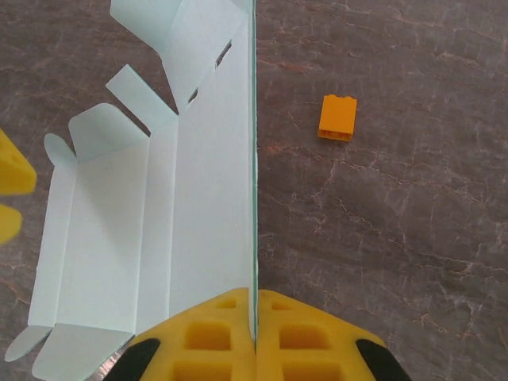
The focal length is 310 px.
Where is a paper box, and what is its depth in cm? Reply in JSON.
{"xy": [151, 234], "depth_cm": 20.7}
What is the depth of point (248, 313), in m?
0.075
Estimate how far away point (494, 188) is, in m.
0.272
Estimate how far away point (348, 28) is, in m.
0.347
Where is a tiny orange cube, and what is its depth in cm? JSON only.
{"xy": [339, 110], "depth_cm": 29.5}
